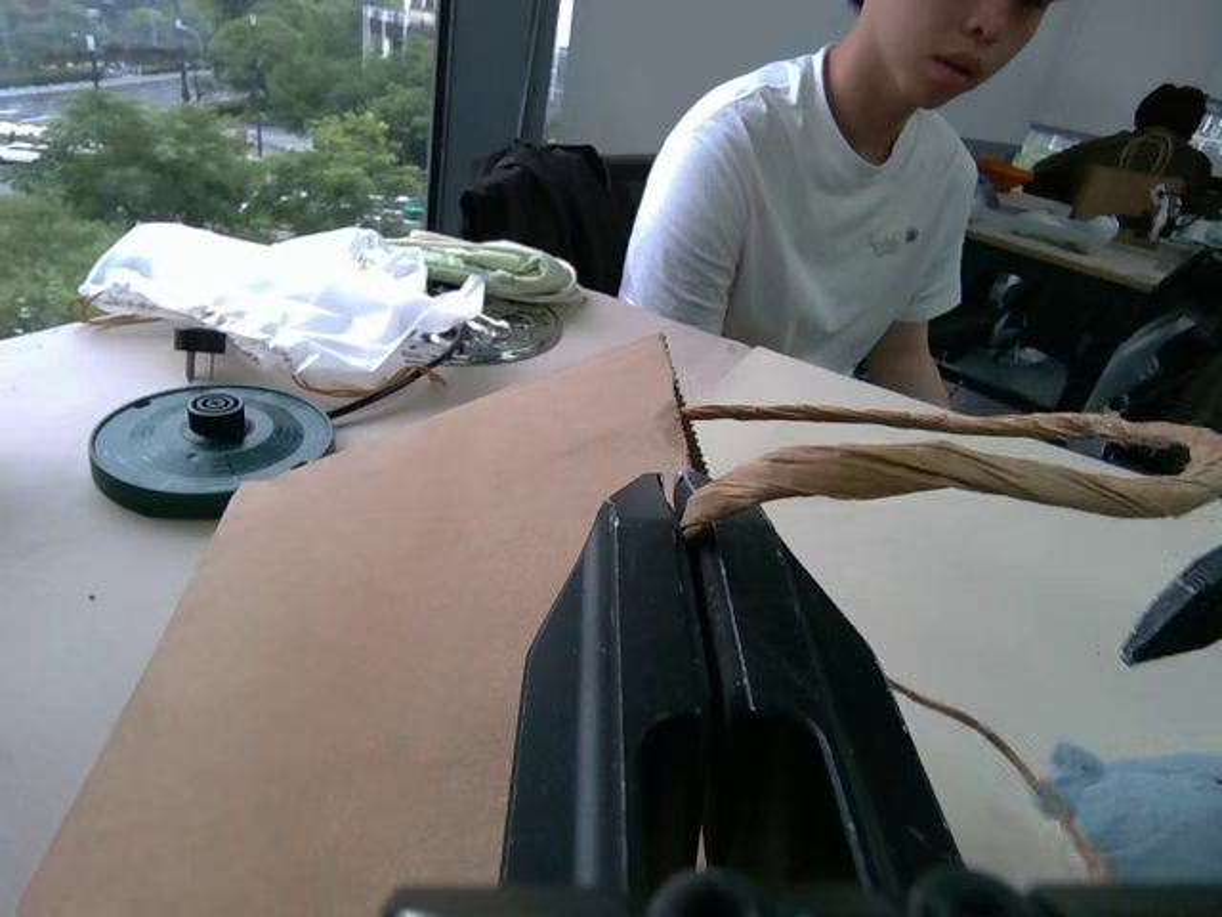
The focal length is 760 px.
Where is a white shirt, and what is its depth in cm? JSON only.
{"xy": [821, 191], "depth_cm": 83.3}
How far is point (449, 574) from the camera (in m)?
0.142
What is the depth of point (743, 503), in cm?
7.7
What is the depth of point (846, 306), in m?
0.889
